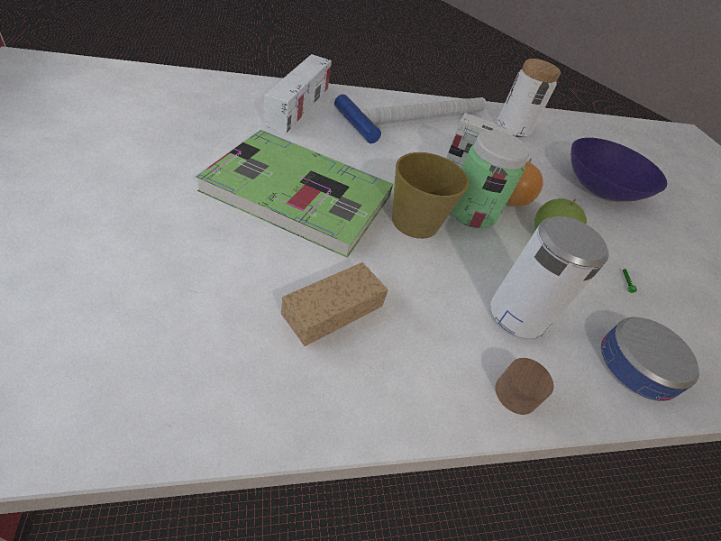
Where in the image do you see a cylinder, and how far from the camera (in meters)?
(524, 386), 0.379 meters

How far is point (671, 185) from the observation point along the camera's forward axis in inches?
30.00

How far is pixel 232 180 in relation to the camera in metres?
0.516

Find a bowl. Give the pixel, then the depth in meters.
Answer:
(615, 170), 0.734 meters

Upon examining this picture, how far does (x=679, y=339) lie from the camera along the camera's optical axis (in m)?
0.450

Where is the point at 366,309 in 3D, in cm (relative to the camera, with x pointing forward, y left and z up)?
(43.3, -0.6, -4.0)

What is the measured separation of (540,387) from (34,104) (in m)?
0.723

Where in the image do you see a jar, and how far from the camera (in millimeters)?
(528,96), 724 millimeters

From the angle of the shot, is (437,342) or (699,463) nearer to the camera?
(437,342)

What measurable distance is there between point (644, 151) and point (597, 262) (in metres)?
0.628

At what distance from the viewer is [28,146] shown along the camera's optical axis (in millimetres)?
525

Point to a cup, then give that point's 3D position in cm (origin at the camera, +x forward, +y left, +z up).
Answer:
(420, 206), at (49.1, -6.9, 7.4)

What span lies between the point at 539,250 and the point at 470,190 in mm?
170

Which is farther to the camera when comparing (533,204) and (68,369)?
(533,204)

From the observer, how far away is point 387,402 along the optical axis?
380 millimetres

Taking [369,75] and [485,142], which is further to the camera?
[369,75]

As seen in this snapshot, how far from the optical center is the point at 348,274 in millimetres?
436

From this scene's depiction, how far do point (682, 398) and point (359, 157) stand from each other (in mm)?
494

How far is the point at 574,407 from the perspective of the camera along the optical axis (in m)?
0.412

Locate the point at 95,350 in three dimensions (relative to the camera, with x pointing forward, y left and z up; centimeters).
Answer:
(36.4, 22.6, -6.8)

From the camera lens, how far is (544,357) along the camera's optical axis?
0.446 meters
